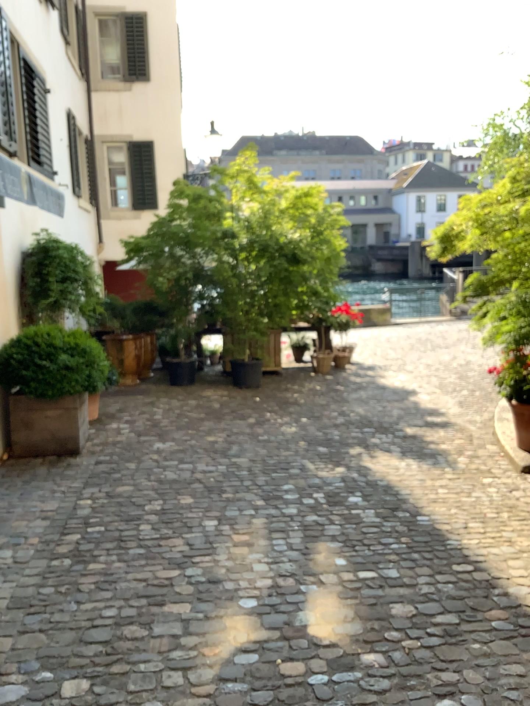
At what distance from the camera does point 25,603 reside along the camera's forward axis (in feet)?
9.11

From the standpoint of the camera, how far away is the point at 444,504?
401 centimetres

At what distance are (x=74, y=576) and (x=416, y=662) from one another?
1.70m

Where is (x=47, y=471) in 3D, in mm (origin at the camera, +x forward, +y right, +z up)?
(4695, -1725, -951)

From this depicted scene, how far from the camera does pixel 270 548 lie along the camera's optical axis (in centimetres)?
334

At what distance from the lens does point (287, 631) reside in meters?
2.53

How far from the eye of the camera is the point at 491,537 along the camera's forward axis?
11.5ft

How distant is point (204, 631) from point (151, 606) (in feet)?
1.07

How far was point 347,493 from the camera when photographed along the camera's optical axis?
4227 millimetres

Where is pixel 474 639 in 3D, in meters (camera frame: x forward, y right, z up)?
(2.48, 0.87, -1.20)

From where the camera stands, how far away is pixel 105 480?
4504 millimetres

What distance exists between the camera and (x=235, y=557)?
10.6 feet

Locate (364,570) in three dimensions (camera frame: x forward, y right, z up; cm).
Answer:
(307, 51, -113)

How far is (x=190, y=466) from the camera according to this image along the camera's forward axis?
192 inches

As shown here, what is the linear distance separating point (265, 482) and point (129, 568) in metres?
1.54
